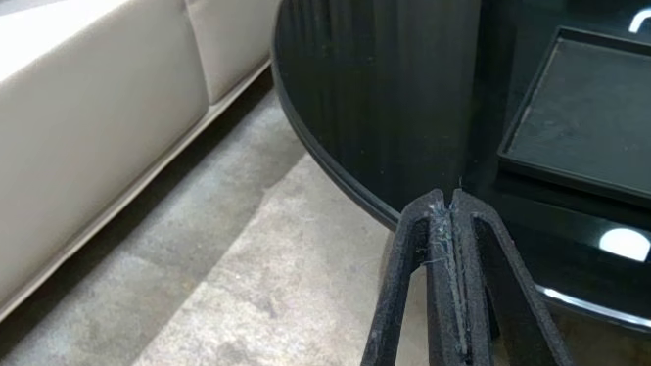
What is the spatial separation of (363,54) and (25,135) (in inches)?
17.78

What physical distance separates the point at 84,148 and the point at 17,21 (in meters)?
0.185

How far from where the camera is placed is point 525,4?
0.790m

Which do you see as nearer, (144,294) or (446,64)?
(446,64)

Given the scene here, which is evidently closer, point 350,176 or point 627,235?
point 627,235

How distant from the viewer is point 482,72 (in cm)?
68.1

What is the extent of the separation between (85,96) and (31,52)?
0.105 m

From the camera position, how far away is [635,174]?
534 mm

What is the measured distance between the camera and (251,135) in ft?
4.464

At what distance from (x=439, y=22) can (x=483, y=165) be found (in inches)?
10.50

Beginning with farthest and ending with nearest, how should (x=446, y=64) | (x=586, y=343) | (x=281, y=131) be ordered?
(x=281, y=131) → (x=586, y=343) → (x=446, y=64)

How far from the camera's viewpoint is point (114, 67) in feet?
3.174

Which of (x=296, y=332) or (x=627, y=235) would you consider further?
(x=296, y=332)

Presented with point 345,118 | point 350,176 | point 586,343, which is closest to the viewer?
point 350,176

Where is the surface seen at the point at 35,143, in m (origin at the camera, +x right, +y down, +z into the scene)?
(-0.372, -0.048, 0.879)

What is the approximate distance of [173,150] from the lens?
3.853ft

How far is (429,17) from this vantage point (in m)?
0.778

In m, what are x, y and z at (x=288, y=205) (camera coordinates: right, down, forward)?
(-0.065, 0.047, 1.192)

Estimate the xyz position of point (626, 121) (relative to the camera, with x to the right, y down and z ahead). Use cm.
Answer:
(28.8, -5.9, 59.2)

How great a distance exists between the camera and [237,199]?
1221 mm

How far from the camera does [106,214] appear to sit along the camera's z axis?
41.66 inches

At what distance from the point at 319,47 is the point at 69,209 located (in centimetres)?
47.4

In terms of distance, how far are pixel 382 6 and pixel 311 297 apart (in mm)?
468
